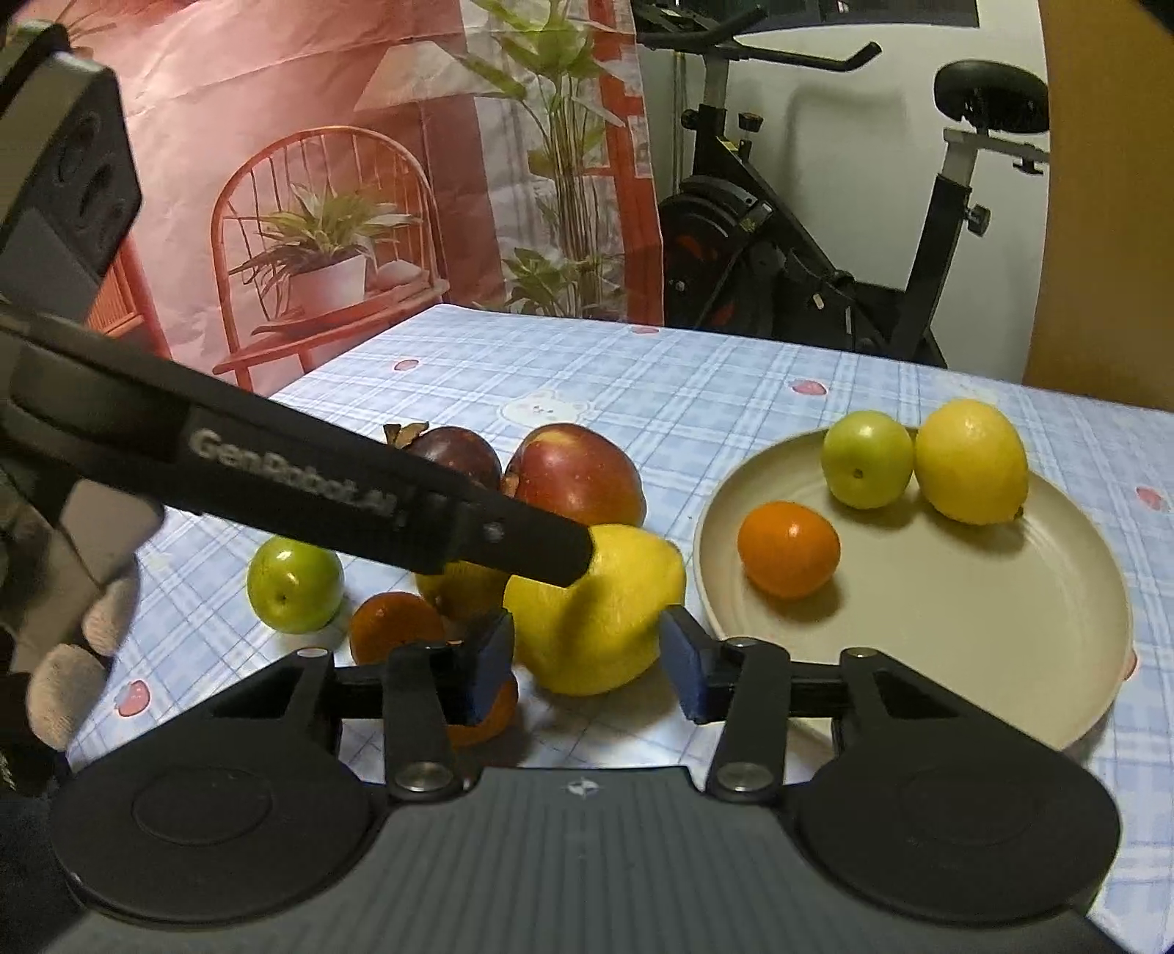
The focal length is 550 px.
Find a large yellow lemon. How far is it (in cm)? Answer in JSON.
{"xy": [968, 452], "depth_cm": 19.1}
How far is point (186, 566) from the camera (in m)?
0.274
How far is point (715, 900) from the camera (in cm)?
3.9
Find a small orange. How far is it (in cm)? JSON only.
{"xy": [789, 548], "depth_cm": 18.8}
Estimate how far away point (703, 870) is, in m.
0.043
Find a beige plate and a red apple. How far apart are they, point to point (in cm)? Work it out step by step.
Beige plate: at (1012, 614), depth ~ 16.8 cm
Red apple: at (564, 468), depth ~ 21.0 cm
Difference in the image plane ~ 19.1 cm
Depth difference = 21.0 - 16.8 = 4.2 cm
Total distance = sqrt(difference in the image plane**2 + depth difference**2) = sqrt(19.1**2 + 4.2**2) = 19.6 cm
